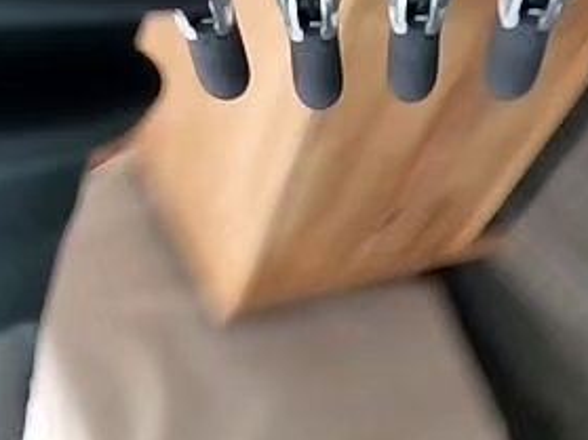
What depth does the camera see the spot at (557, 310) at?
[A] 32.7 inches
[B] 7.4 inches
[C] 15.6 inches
[A]
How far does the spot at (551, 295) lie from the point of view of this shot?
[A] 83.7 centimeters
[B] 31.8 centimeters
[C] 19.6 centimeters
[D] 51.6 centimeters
[A]
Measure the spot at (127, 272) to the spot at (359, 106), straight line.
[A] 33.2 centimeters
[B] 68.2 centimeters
[A]
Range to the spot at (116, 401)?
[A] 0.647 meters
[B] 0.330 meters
[A]
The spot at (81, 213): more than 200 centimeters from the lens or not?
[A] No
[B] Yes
[A]
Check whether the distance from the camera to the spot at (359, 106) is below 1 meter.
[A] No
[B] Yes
[B]
